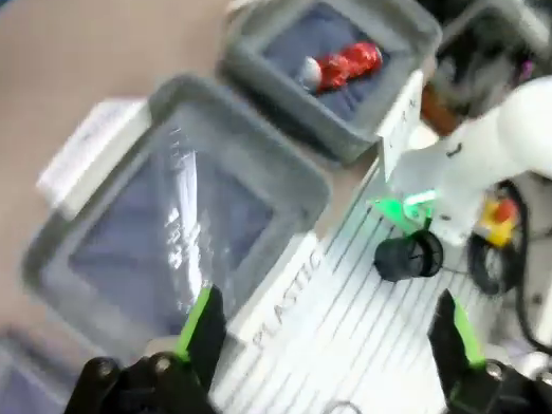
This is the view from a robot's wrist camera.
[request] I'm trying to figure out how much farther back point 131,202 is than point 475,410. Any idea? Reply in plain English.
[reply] Around 37.7 centimeters deeper.
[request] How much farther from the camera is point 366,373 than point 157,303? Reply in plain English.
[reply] Point 366,373 is farther by 12.1 centimeters.
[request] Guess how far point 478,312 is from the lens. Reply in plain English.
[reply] Roughly 64.8 centimeters.
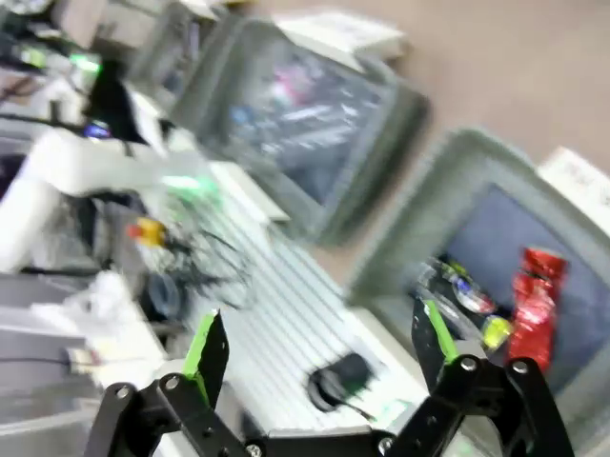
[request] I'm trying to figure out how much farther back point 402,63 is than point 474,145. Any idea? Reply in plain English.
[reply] Around 10.6 centimeters deeper.
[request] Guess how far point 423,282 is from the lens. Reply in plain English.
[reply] Roughly 38.2 centimeters.
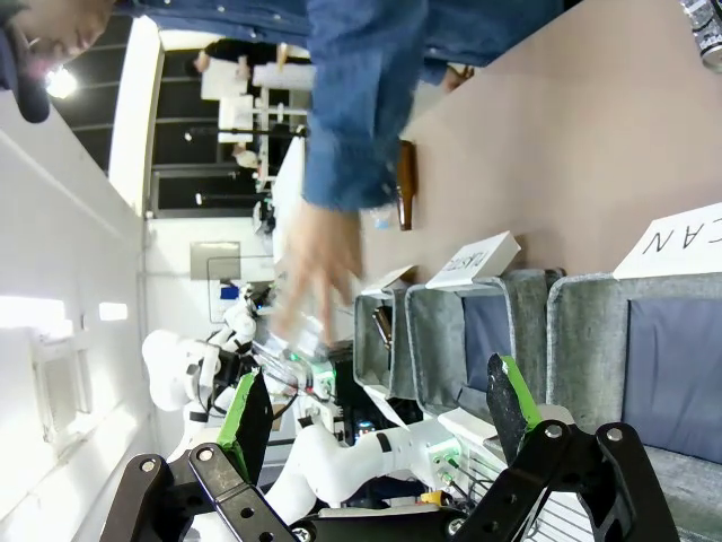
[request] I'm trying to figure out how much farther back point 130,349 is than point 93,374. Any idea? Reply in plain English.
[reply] Around 120.1 centimeters deeper.
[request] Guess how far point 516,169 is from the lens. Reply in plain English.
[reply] Roughly 56.5 centimeters.
